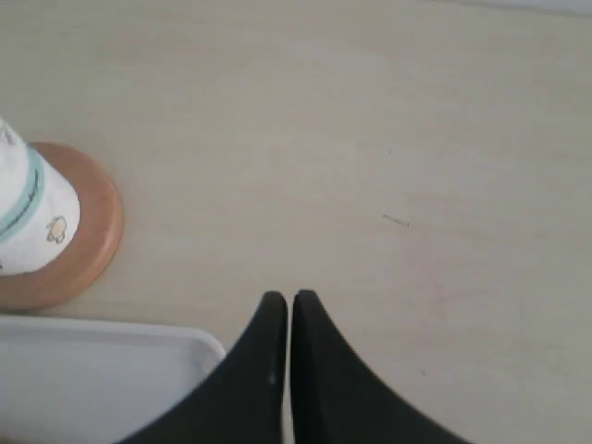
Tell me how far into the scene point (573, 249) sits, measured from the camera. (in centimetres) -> 37.2 centimetres
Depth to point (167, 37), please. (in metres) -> 0.425 metres
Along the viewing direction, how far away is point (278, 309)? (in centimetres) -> 10.4 centimetres
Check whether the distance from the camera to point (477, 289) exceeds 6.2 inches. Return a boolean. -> true
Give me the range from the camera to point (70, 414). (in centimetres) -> 30.9 centimetres
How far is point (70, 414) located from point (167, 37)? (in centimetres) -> 31.9 centimetres
